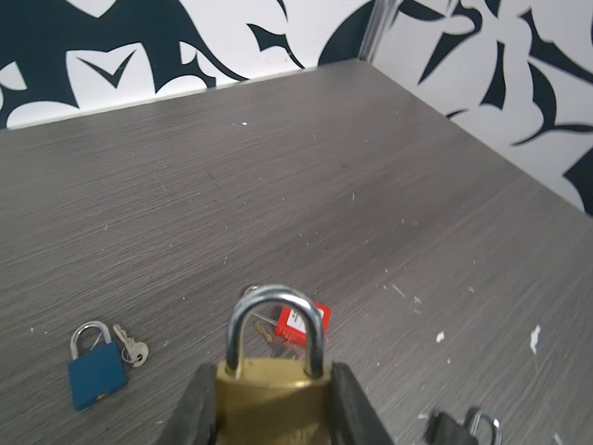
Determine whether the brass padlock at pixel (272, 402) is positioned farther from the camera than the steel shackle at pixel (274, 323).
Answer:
Nope.
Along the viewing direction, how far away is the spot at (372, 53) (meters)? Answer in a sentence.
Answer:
In camera coordinates, the spot at (372, 53) has a depth of 0.778 m.
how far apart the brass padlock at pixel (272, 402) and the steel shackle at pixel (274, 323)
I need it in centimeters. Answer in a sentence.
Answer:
The estimated distance from the steel shackle at pixel (274, 323) to the brass padlock at pixel (272, 402) is 22.0 cm.
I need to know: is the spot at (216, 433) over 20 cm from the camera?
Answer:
Nope.
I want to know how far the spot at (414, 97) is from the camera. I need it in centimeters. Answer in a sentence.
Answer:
The camera sees the spot at (414, 97) at a depth of 66.5 cm.
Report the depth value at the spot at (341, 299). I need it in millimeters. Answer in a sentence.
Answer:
In camera coordinates, the spot at (341, 299) has a depth of 337 mm.
